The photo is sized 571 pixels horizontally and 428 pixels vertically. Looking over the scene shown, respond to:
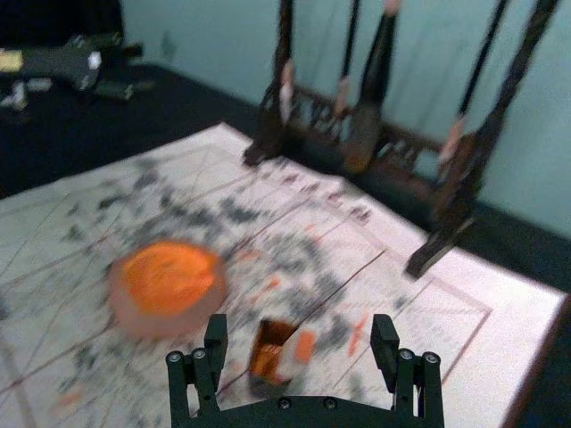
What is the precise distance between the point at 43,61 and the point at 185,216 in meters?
0.211

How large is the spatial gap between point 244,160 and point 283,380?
31.2cm

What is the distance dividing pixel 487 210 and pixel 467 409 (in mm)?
244

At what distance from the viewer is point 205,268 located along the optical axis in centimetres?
29.6

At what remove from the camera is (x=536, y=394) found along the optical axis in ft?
0.762

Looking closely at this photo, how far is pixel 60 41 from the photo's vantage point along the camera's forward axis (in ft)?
2.747

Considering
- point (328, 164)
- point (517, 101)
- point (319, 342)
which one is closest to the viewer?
point (319, 342)

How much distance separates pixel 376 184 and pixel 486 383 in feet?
0.811

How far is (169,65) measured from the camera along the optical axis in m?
0.807

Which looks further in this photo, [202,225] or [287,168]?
[287,168]

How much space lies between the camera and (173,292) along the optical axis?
0.278 metres

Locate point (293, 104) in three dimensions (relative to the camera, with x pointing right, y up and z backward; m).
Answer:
(0.012, 0.132, -0.424)

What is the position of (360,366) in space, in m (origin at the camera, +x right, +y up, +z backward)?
(0.054, -0.107, -0.244)

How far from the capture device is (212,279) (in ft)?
0.941

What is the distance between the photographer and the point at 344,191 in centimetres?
40.2

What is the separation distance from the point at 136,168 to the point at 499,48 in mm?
433

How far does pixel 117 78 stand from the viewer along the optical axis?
730 millimetres

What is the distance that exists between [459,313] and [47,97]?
0.721 m

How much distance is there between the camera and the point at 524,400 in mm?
229

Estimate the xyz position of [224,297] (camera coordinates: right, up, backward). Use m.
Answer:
(-0.048, -0.068, -0.286)

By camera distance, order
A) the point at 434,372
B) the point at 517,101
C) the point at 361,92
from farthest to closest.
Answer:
the point at 517,101 > the point at 361,92 > the point at 434,372

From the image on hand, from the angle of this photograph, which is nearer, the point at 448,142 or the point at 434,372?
the point at 434,372

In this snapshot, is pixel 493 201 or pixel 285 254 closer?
pixel 285 254
